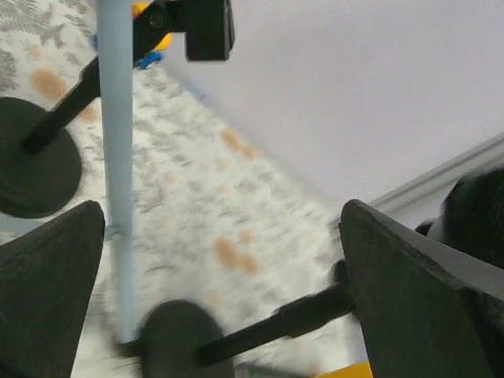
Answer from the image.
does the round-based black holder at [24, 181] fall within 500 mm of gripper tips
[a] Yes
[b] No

[a] Yes

